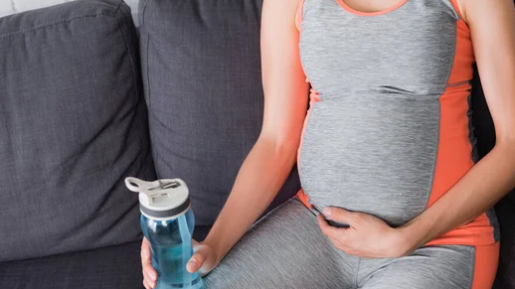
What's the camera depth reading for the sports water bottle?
roughly 1.50 m
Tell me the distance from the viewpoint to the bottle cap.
roughly 1.40 m
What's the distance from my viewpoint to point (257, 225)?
roughly 1.71 m
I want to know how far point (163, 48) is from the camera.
roughly 1.83 m
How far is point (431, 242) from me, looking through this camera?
roughly 1.59 m
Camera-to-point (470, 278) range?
roughly 1.55 m
